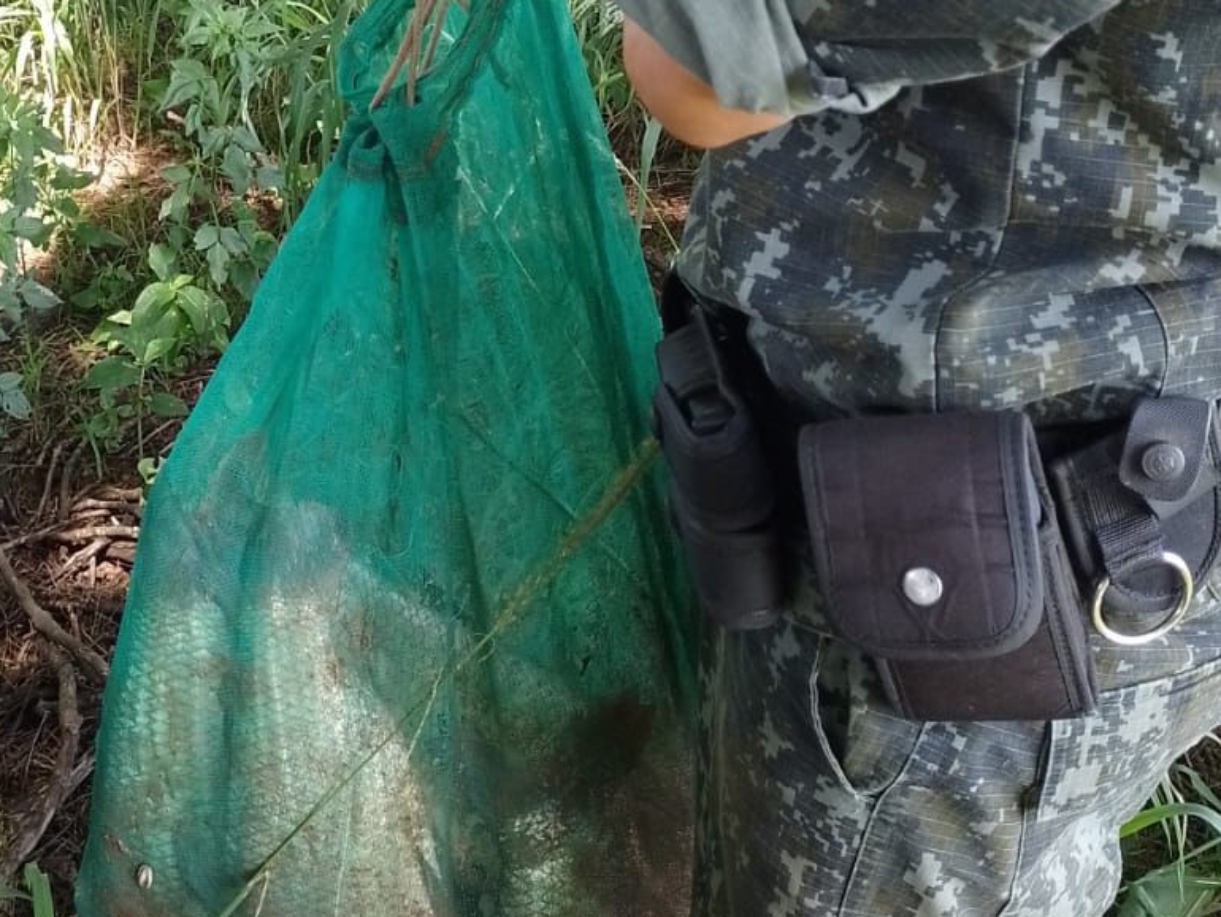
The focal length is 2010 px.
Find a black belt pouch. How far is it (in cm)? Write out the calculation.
Location: (947, 562)
Edge pixels: (855, 419), (1045, 717)
Size in the image = sqrt((1045 - 855)**2 + (717 - 419)**2) = 353 px
Real size ~ 15.4 cm
Distance from the camera = focal length * real size / size in the image = 2010 * 15.4 / 353 = 87.7 cm
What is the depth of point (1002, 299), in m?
0.87
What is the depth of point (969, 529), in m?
0.87
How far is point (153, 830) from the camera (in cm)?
122.6
